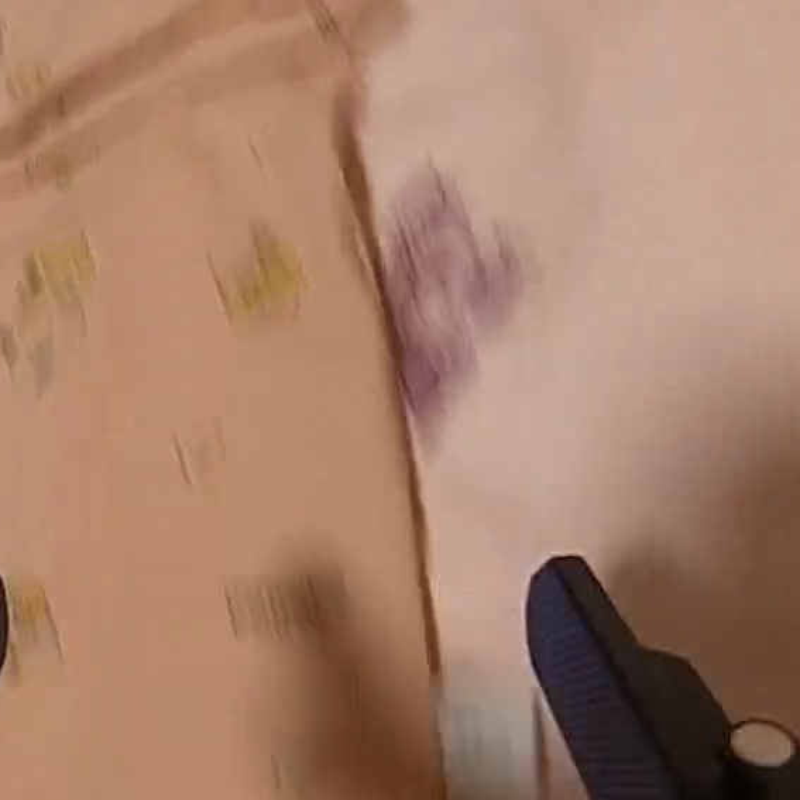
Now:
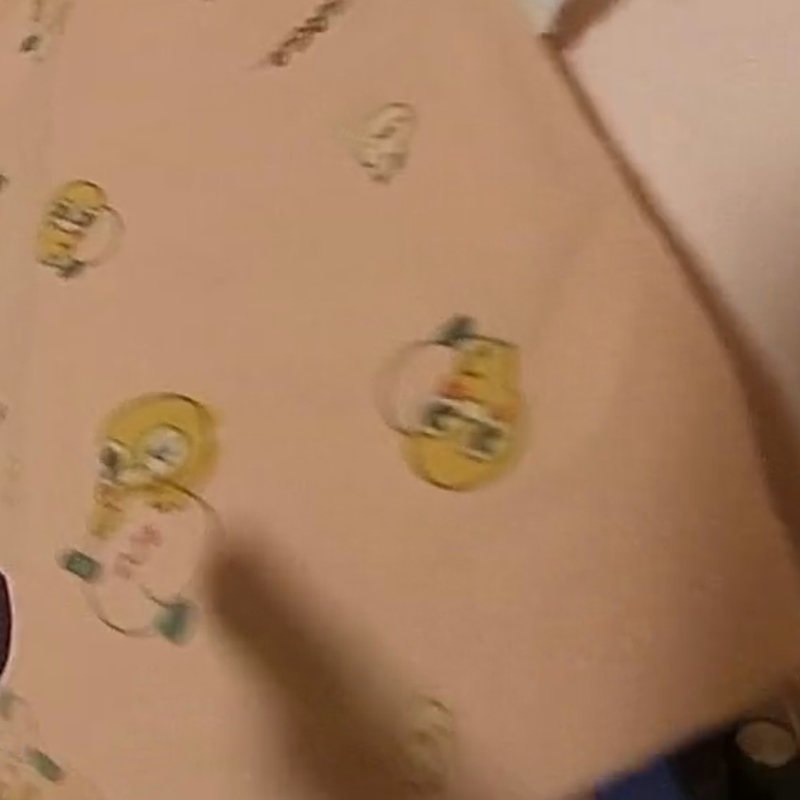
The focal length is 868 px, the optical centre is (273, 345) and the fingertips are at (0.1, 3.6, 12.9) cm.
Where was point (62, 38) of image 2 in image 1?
[38, 383]
